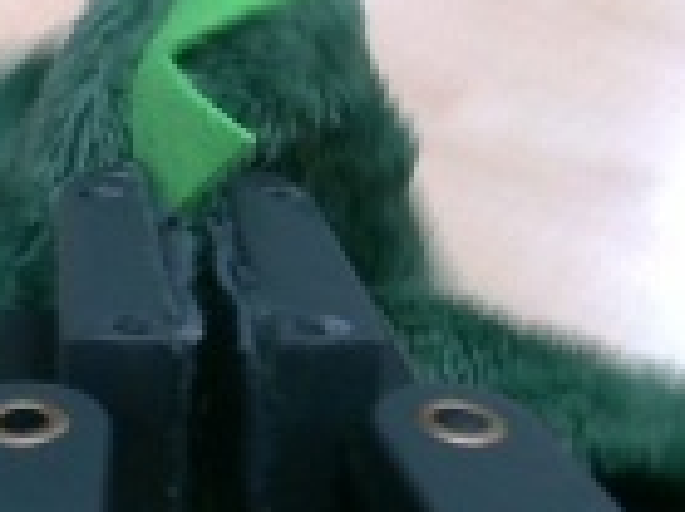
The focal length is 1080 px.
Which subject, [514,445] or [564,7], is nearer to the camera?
[514,445]

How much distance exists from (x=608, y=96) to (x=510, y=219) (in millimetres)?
54

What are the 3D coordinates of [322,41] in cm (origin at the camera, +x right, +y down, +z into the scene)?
(-0.3, -2.9, 14.8)

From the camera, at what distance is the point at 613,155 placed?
27.8 centimetres

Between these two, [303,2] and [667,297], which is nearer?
[303,2]

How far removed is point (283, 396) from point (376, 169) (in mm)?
81

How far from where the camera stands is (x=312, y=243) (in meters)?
0.097

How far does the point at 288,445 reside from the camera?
0.266 ft

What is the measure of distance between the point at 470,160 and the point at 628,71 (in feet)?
0.188

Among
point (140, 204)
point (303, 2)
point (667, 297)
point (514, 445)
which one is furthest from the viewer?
point (667, 297)

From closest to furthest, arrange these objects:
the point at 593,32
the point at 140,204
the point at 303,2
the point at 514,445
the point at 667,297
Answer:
the point at 514,445 → the point at 140,204 → the point at 303,2 → the point at 667,297 → the point at 593,32

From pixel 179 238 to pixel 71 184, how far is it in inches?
0.68

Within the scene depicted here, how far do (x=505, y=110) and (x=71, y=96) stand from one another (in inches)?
6.58

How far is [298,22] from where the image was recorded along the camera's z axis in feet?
0.485

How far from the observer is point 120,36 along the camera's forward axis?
0.459ft

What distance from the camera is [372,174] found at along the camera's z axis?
15.7 centimetres

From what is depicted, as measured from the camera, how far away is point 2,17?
283 mm

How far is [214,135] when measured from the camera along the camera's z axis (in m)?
0.126

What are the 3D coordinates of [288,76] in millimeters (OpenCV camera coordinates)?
(-7, -23, 140)

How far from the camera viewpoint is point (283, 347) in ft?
0.262

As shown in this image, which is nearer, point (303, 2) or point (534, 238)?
point (303, 2)

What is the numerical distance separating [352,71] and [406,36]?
153 mm

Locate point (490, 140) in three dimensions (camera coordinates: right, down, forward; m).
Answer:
(0.034, -0.029, 0.276)
